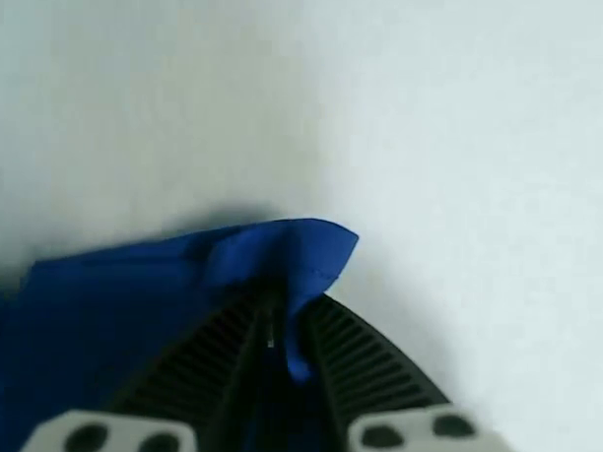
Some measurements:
Pixel column 356, row 222 is more remote from the camera than pixel column 112, row 410 by 56 millimetres.
Pixel column 112, row 410 and pixel column 356, row 222 sit about 84 millimetres from each other.
The distance from pixel column 468, row 388 to pixel column 564, row 269 is 51 millimetres.
Pixel column 448, row 223 is at a depth of 139 millimetres.
The distance between the lens and pixel column 564, row 269 is 143 millimetres.
The distance from the camera to pixel column 468, row 388 comes out to 153 millimetres.
